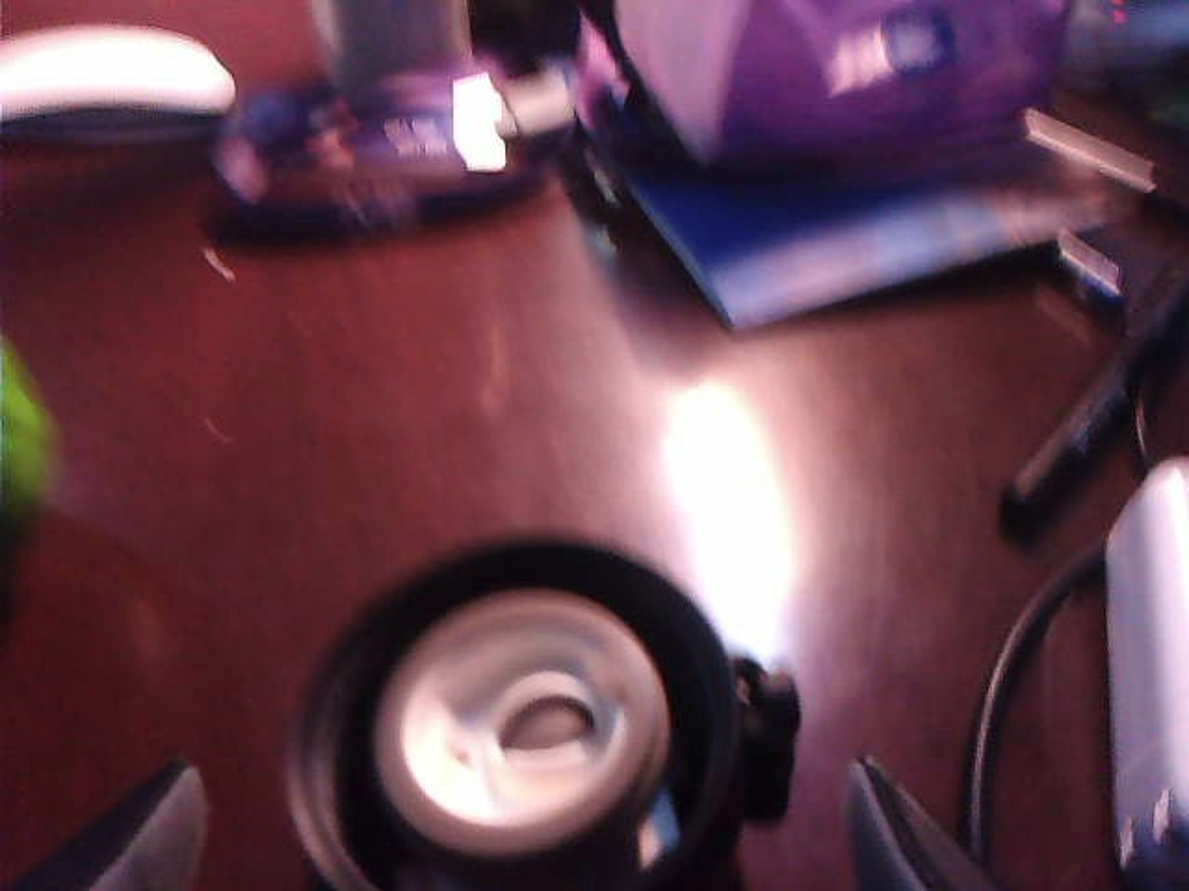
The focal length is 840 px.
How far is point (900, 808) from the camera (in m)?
0.086
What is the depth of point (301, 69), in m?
0.399
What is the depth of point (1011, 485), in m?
0.202
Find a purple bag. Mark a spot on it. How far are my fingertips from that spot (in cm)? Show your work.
Where the fingertips would meet: at (526, 771), depth ≈ 9.6 cm
Purple bag: at (753, 82), depth ≈ 26.4 cm
Ahead = object depth - fingertip depth = 26.4 - 9.6 = 16.8 cm
Right of the fingertips ≈ 5.5 cm
Down from the fingertips ≈ -14.9 cm
Straight-line distance = √(ahead² + right² + down²) = √(16.8² + 5.5² + (-14.9)²) = 23.1 cm
